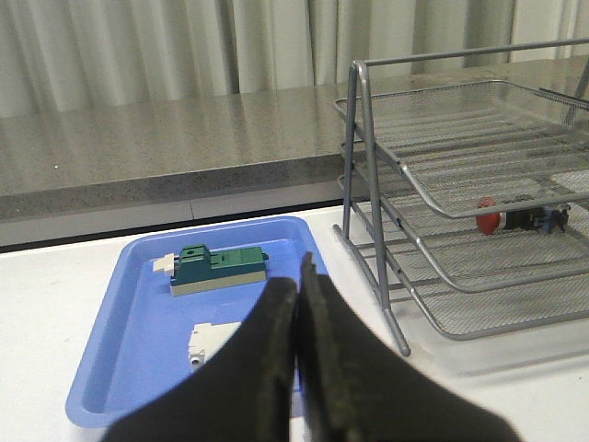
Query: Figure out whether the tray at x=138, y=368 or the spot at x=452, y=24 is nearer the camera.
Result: the tray at x=138, y=368
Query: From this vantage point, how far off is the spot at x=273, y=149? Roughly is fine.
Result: 768 mm
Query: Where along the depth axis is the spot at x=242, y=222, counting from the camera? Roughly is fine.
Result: 669 mm
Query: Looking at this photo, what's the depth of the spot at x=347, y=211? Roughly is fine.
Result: 611 mm
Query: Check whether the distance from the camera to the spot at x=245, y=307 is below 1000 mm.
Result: yes
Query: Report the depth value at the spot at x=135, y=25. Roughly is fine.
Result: 1144 mm
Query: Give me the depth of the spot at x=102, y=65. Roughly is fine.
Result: 1143 mm
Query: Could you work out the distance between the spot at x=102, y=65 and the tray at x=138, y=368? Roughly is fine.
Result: 915 mm
